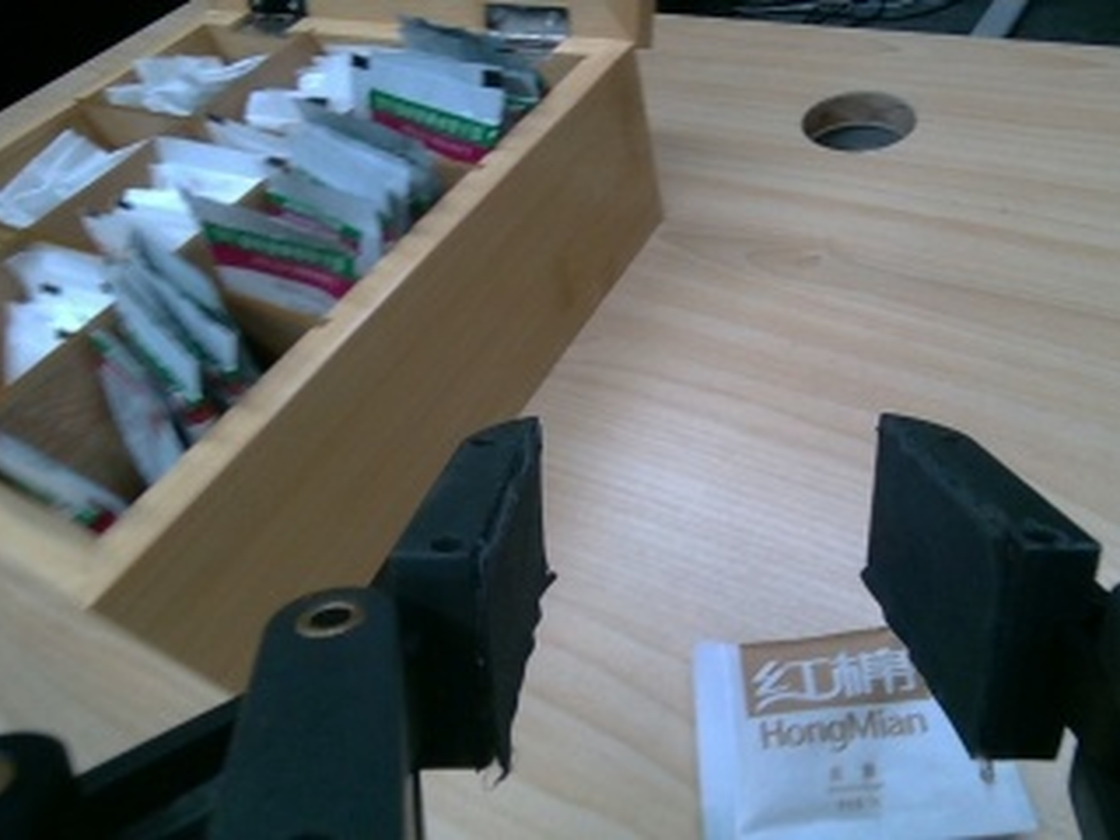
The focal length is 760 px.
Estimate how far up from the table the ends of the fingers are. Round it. 10 centimetres
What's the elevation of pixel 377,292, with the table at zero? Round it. 7 centimetres
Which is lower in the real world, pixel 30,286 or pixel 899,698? pixel 899,698
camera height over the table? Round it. 19 centimetres
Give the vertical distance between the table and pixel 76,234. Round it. 7 centimetres
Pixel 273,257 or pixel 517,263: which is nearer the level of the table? pixel 517,263
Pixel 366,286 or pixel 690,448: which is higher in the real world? pixel 366,286
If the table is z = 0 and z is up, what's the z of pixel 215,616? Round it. 5 centimetres
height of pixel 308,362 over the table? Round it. 7 centimetres
